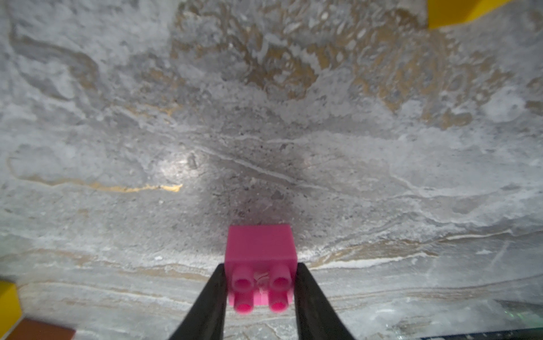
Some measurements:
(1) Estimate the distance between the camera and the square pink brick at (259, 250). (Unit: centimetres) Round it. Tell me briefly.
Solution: 9cm, roughly.
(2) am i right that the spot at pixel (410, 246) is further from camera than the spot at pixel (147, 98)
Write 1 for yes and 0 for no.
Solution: 1
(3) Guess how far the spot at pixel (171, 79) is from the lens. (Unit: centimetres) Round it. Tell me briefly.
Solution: I'd say 7cm.
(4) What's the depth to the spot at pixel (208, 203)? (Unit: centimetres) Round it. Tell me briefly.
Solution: 9cm or so.
